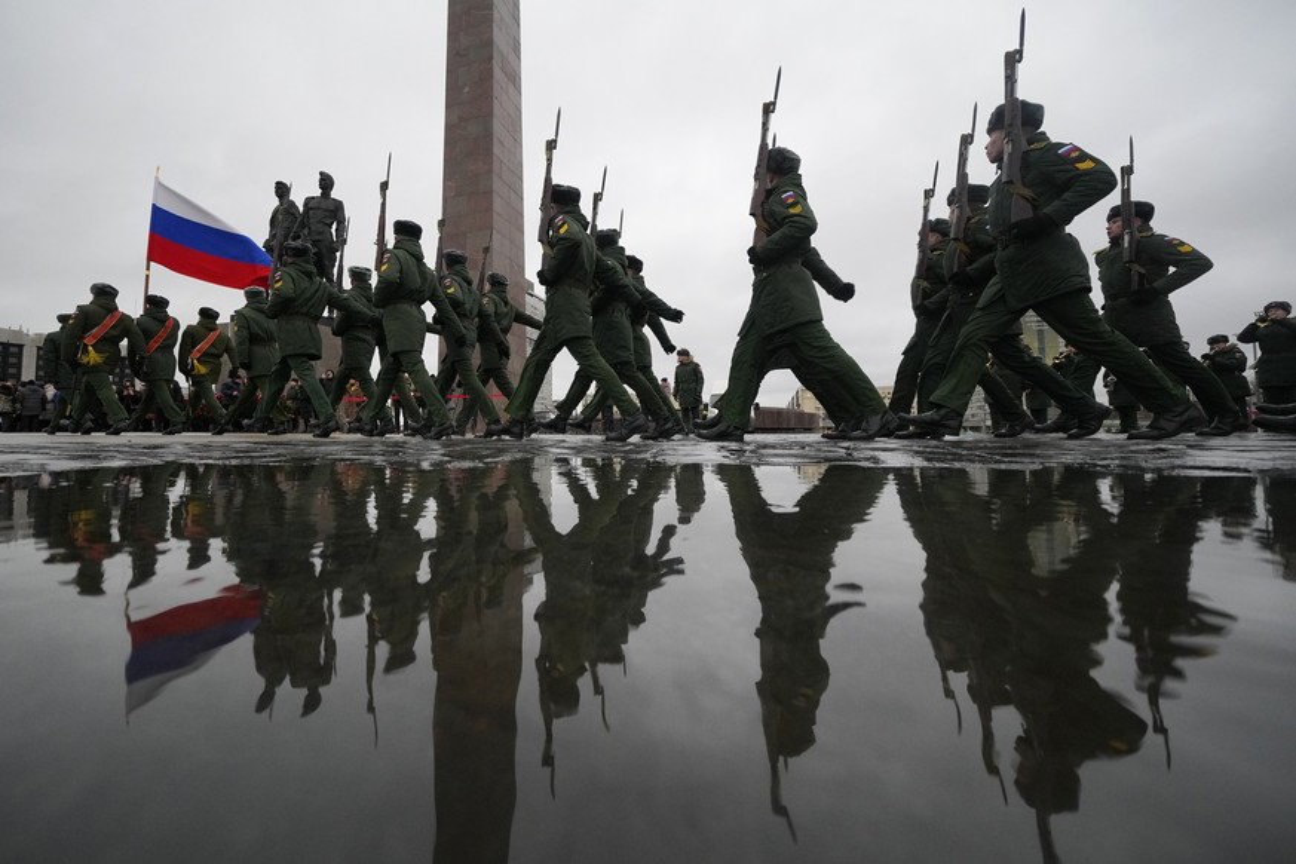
How much is the width of the rifle with bayonet near (1014, 131)? Reply in plain English.
I'd say 0.3 ft.
